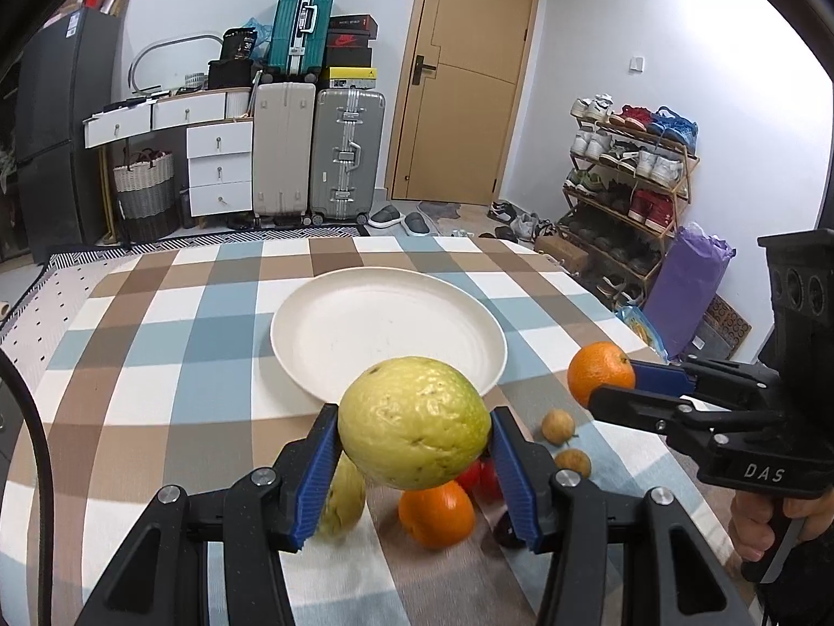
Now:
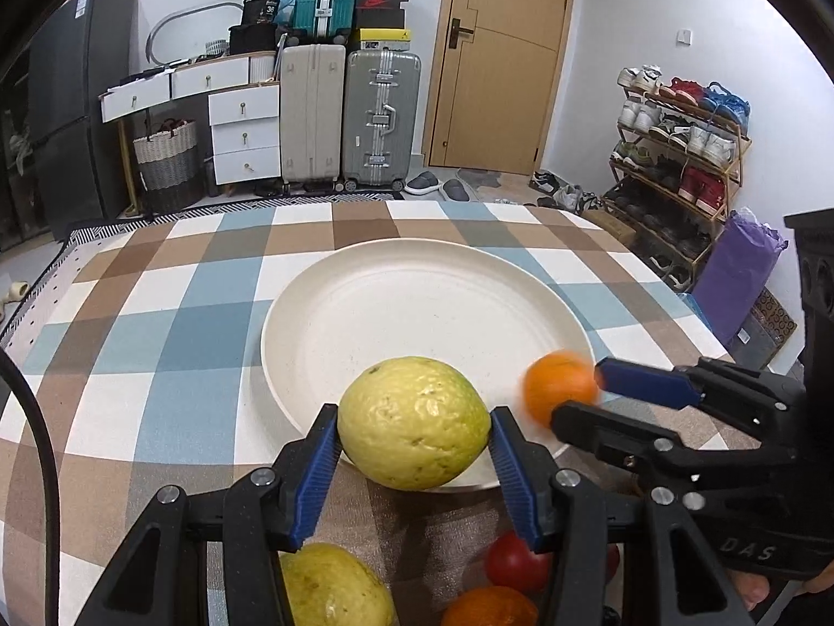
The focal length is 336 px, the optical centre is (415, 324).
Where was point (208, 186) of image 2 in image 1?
[183, 217]
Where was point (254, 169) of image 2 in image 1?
[227, 202]
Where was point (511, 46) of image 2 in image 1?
[471, 81]
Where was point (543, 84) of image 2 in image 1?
[501, 116]
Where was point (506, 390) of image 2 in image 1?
hidden
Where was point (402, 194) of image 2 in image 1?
[366, 228]
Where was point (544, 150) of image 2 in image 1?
[502, 181]
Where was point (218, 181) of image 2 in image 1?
[193, 213]
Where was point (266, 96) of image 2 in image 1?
[240, 132]
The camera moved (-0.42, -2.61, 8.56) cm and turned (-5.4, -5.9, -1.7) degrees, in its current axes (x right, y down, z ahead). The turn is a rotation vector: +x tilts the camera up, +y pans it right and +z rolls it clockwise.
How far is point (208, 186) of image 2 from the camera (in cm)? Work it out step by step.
Match in image 1: (183, 217)
Lens distortion: too large to triangulate
Depth ≈ 142.1 cm
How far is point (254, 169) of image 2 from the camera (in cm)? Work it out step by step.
Match in image 1: (227, 202)
Lens distortion: too large to triangulate
Depth ≈ 138.2 cm
